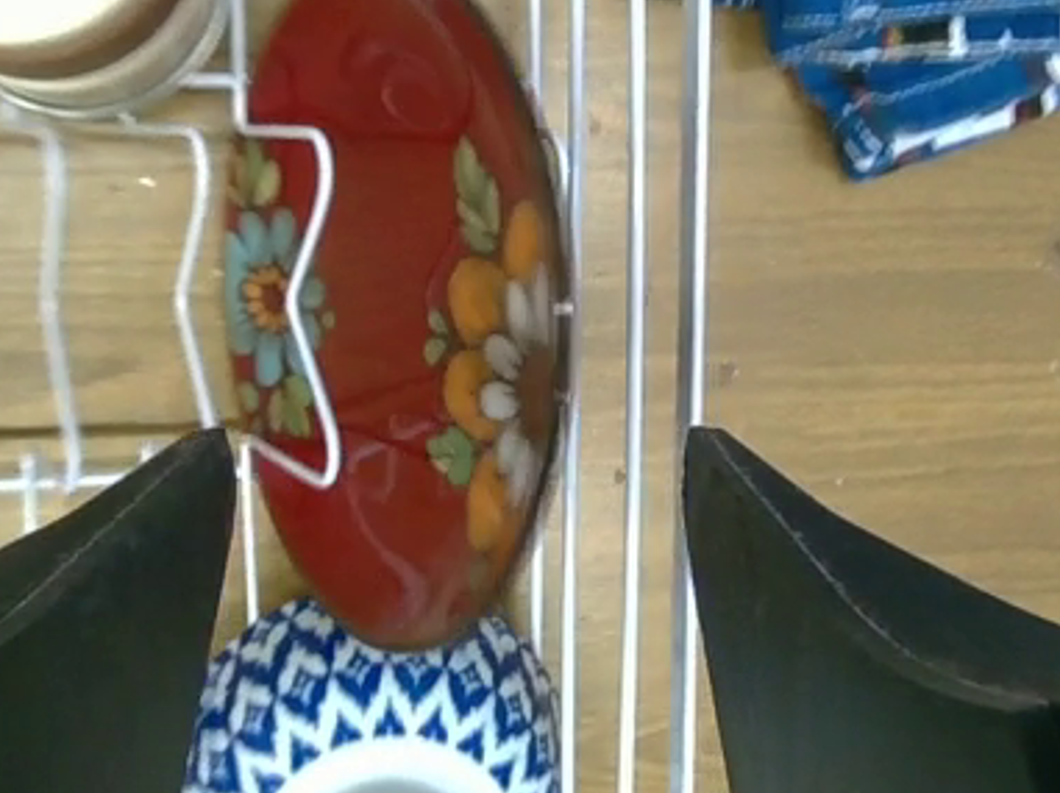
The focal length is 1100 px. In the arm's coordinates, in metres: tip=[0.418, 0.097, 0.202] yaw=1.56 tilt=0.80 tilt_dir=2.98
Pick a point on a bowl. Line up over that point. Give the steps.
Bowl: at (371, 791)
Where the gripper would land: (409, 367)
Error right in the picture ≈ -0.010 m
Error up in the picture ≈ -0.109 m
Picture right, in the arm's axes = (cos(yaw), sin(yaw)) = (cos(1.56), sin(1.56)) = (0.011, 1.000)
Picture up, in the arm's axes = (-sin(yaw), cos(yaw)) = (-1.000, 0.011)
Move = error right × picture right + error up × picture up = -0.010 × (0.011, 1.000) + (-0.109) × (-1.000, 0.011) = (0.109, -0.011) m
New position = tip + move = (0.418, 0.097) + (0.109, -0.011) = (0.527, 0.086) m
Distance to move = √(0.109² + (-0.011)²) = 0.110 m
Already lined up (within 0.02 m)? 0.110 ≥ 0.02, so no
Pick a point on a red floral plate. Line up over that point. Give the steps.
Red floral plate: at (432, 290)
Where the gripper would land: (409, 367)
Error right in the picture ≈ 0.005 m
Error up in the picture ≈ 0.017 m
Picture right, in the arm's axes = (cos(yaw), sin(yaw)) = (cos(1.56), sin(1.56)) = (0.011, 1.000)
Picture up, in the arm's axes = (-sin(yaw), cos(yaw)) = (-1.000, 0.011)
Move = error right × picture right + error up × picture up = 0.005 × (0.011, 1.000) + 0.017 × (-1.000, 0.011) = (-0.017, 0.005) m
New position = tip + move = (0.418, 0.097) + (-0.017, 0.005) = (0.401, 0.102) m
Distance to move = √((-0.017)² + 0.005²) = 0.018 m
Already lined up (within 0.02 m)? 0.018 < 0.02, so yes
